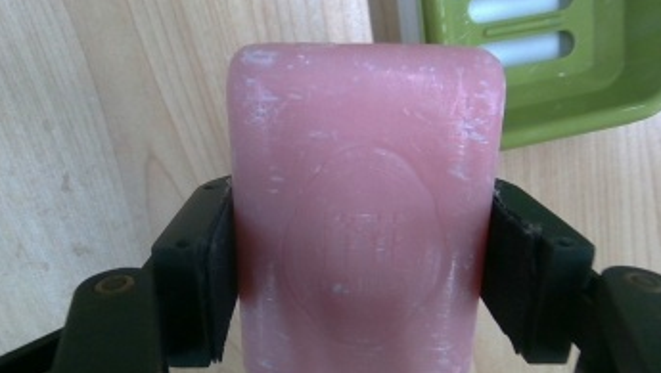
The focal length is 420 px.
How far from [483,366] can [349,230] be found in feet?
0.520

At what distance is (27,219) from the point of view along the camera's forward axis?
0.501 ft

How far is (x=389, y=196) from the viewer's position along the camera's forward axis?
65 mm

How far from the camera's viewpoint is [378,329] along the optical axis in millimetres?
71

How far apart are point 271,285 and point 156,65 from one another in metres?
0.109

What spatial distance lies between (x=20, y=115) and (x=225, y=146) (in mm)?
71

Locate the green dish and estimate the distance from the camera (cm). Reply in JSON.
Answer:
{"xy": [587, 50], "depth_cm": 14.9}

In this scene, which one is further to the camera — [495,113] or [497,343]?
[497,343]

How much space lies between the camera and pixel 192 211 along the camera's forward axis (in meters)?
0.075

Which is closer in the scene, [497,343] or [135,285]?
[135,285]

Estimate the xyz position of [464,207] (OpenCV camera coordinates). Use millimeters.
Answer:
(22, 3, 67)

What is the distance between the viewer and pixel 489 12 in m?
0.151

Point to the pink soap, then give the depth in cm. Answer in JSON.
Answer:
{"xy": [364, 213], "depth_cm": 6.6}

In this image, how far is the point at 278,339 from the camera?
75 mm

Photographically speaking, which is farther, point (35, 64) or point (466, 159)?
point (35, 64)

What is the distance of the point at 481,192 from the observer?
0.067 meters

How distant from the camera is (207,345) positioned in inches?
2.64

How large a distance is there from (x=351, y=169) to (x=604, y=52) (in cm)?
13.4

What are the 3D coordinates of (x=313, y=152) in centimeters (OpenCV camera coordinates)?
(-0.3, -0.5, 6.4)
